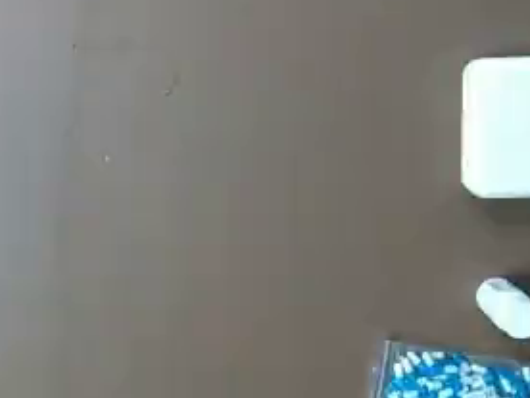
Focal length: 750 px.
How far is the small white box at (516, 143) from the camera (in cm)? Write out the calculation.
True span ≈ 10.6 cm
Opposite edges: (516, 58), (516, 197)
Span in pixels = 197 − 58 = 139 px
Depth = focal length × true span ÷ span in pixels = 750 × 10.6 ÷ 139 = 57.2 cm
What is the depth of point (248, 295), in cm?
62.4
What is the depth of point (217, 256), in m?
0.620
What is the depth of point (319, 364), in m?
0.630
